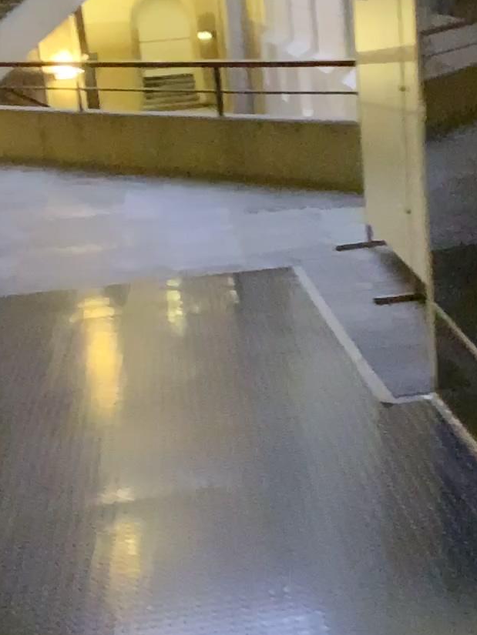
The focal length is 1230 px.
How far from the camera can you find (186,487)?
11.7 feet

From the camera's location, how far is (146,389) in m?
4.48

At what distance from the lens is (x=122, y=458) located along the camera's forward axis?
3.84 metres

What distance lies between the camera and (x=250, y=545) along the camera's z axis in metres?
3.14

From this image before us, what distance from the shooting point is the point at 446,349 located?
158 inches

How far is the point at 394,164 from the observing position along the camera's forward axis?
14.7 ft

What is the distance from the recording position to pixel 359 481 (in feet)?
11.5
